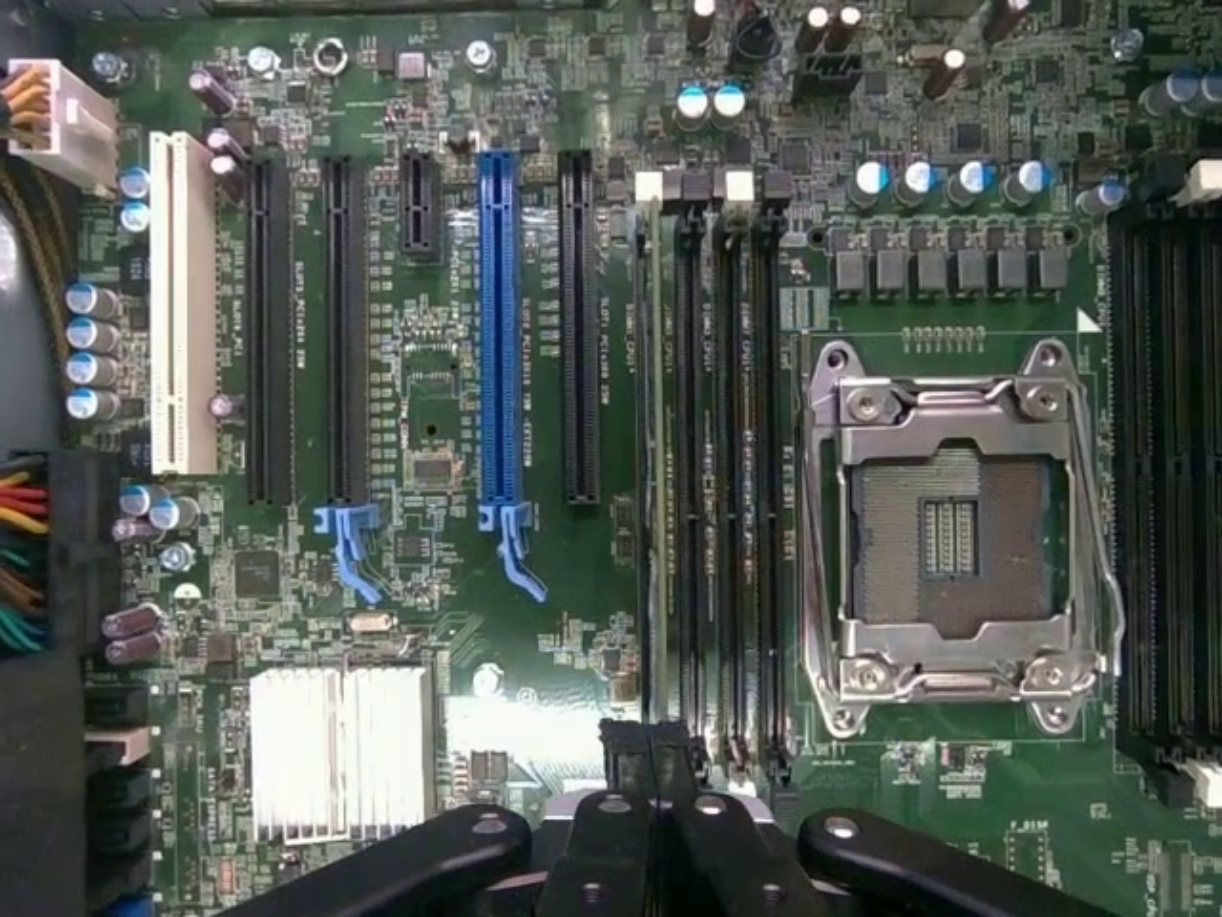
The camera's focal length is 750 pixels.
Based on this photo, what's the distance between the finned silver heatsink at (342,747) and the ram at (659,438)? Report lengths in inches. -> ~4.5 in
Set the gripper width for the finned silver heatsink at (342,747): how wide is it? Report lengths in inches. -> ~1.8 in
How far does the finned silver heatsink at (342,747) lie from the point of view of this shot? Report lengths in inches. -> ~7.5 in
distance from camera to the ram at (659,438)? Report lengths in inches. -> ~7.7 in
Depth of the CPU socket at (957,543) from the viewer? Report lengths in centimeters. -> ~19.4 cm
